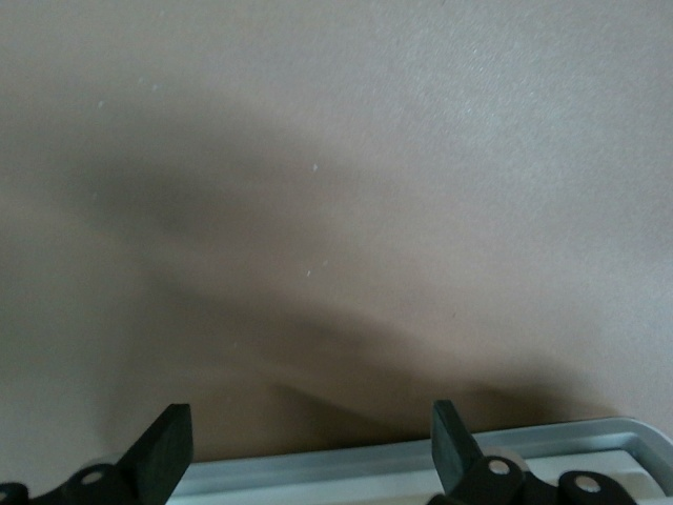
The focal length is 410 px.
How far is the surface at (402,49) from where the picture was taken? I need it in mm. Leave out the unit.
151
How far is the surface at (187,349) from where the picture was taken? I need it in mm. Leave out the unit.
191
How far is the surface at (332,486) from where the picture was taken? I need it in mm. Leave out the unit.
185
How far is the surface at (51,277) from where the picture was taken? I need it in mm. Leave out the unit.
179
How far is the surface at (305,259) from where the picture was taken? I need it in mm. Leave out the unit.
177
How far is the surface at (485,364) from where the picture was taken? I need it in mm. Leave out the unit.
193
